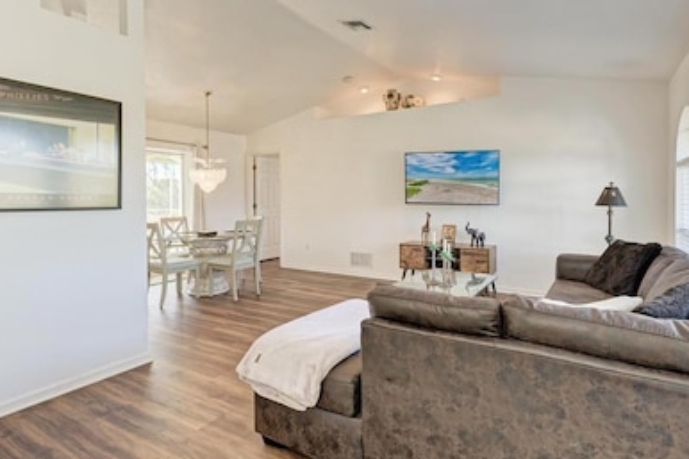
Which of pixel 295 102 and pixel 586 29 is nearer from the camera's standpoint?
pixel 586 29

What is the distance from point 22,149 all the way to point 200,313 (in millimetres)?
2603

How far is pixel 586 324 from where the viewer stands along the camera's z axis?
5.01 feet

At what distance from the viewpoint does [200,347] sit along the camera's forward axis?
3.86 m

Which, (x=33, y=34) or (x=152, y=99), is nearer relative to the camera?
(x=33, y=34)

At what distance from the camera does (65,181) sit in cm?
296

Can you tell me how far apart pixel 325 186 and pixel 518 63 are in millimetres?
3520

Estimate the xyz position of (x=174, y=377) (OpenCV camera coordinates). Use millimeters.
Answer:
(-1181, 1017, 3260)

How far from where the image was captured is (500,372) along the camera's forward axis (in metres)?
1.61

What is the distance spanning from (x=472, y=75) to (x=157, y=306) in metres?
4.89

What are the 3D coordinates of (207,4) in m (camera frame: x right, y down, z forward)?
(-1.20, -2.01, 3.84)

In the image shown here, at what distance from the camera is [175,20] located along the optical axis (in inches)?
163

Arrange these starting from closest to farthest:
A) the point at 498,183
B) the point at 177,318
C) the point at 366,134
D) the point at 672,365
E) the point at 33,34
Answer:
the point at 672,365, the point at 33,34, the point at 177,318, the point at 498,183, the point at 366,134

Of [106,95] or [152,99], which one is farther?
[152,99]

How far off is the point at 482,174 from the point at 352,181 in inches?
81.4

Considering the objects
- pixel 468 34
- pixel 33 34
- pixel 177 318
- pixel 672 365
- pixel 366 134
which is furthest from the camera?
pixel 366 134

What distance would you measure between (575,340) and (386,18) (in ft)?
10.5

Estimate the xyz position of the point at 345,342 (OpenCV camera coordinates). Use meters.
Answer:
(0.01, 0.54, 2.25)

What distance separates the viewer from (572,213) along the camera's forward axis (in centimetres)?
531

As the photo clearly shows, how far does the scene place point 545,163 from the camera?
539 centimetres

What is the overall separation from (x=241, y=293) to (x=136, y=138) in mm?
2906

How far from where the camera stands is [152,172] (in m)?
7.14

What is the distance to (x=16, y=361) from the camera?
283 cm
